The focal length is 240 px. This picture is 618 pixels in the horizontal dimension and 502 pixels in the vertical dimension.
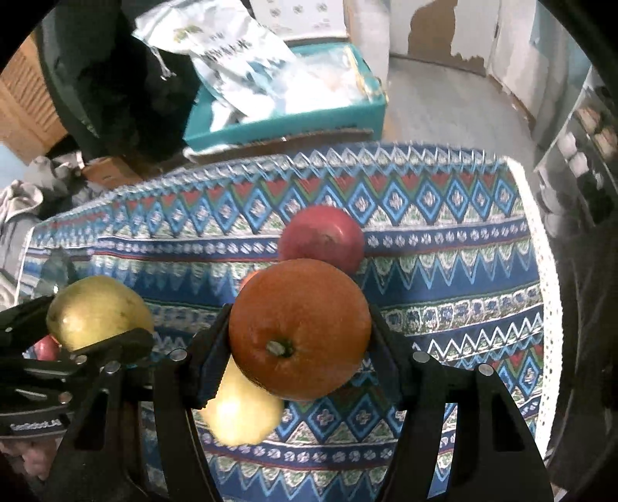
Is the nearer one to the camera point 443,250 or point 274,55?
point 443,250

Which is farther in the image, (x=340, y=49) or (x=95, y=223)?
(x=95, y=223)

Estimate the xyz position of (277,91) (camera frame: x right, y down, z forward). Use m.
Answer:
(-0.038, -0.283, 0.357)

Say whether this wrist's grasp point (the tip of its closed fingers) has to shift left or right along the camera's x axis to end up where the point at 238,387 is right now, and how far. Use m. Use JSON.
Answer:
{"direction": "left", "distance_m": 0.044}

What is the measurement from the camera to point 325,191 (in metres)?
0.240

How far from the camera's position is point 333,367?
80 millimetres

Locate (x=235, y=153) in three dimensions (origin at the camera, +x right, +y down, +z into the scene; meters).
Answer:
(-0.112, -0.171, 0.388)

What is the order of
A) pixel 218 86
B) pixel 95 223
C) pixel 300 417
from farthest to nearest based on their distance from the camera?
1. pixel 218 86
2. pixel 95 223
3. pixel 300 417

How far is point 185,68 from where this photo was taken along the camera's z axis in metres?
0.341

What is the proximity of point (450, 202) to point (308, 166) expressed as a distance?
6.26 inches

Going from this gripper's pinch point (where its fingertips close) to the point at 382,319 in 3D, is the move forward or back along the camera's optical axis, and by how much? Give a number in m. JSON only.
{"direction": "back", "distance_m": 0.035}

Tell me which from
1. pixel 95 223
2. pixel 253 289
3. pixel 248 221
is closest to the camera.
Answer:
pixel 253 289

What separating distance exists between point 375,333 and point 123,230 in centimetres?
33.1

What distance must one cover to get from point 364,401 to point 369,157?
243mm

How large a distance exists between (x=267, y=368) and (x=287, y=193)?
193mm

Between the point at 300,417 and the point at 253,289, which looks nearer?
the point at 253,289

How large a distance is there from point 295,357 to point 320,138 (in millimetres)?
371

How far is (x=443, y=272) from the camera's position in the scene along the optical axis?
20.0cm

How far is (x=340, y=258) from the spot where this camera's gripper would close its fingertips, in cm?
6.1

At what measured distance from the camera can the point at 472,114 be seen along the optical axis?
0.741 metres

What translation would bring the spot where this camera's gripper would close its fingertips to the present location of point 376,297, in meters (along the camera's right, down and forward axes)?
(0.070, 0.007, 0.079)

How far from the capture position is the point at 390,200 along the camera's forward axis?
0.229 metres

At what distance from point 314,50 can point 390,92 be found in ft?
2.052

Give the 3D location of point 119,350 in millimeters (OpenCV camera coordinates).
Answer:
(-91, 51, 88)

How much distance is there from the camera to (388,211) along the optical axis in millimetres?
227

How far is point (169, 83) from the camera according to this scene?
1.235ft

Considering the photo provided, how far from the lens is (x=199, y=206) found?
25.9 cm
